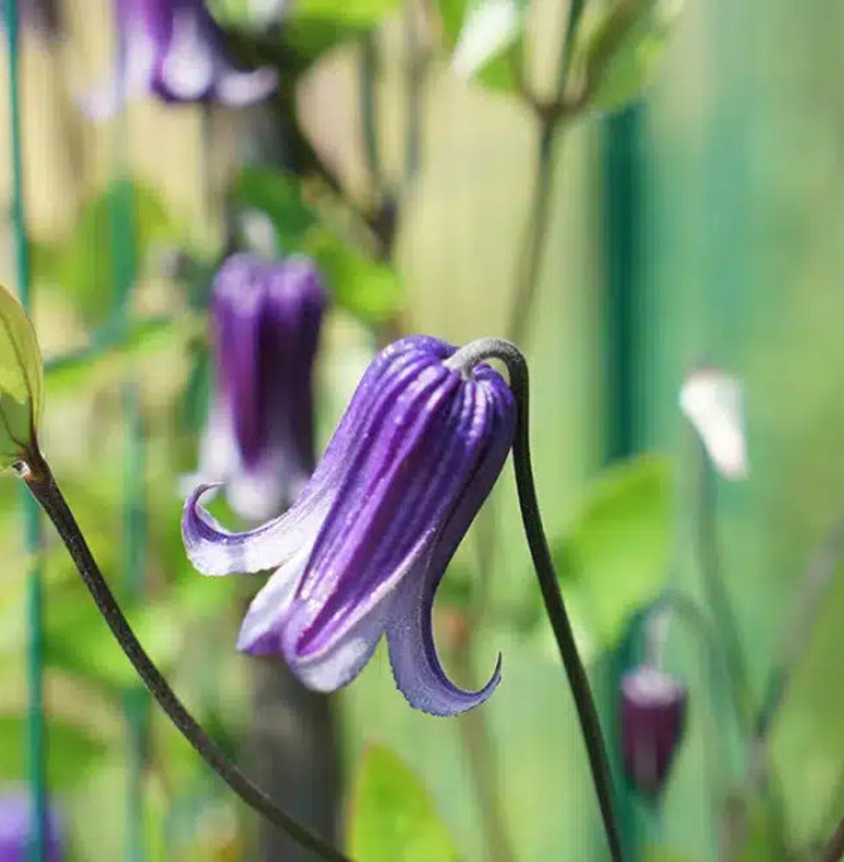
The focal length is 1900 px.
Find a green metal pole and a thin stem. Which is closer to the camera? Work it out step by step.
Green metal pole: pixel (622, 375), depth ≈ 61.3 cm
Thin stem: pixel (721, 597), depth ≈ 40.0 cm
Compare the depths: 40.0 < 61.3
Answer: thin stem
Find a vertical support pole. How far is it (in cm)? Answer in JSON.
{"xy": [134, 471], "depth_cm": 42.4}
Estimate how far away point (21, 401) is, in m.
0.261
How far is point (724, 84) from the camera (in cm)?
63.3
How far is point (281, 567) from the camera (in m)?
0.284
